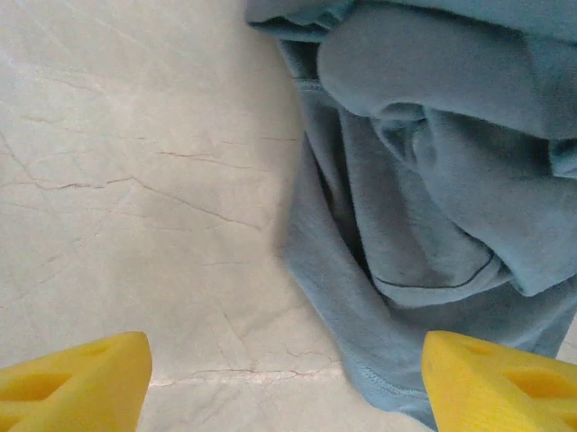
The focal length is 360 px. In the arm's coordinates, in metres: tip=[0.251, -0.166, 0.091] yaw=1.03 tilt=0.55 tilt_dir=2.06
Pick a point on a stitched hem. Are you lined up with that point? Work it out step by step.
Stitched hem: at (379, 382)
Where the gripper would land: (237, 295)
Error right in the picture ≈ 0.064 m
Error up in the picture ≈ -0.042 m
Picture right, in the arm's axes = (cos(yaw), sin(yaw)) = (cos(1.03), sin(1.03)) = (0.515, 0.857)
Picture up, in the arm's axes = (-sin(yaw), cos(yaw)) = (-0.857, 0.515)
Move = error right · picture right + error up · picture up = 0.064 · (0.515, 0.857) + (-0.042) · (-0.857, 0.515) = (0.069, 0.033) m
New position = tip + move = (0.251, -0.166) + (0.069, 0.033) = (0.320, -0.133) m
Length of the move = √(0.069² + 0.033²) = 0.076 m
Lined up (within 0.02 m)? 0.076 ≥ 0.02, so no
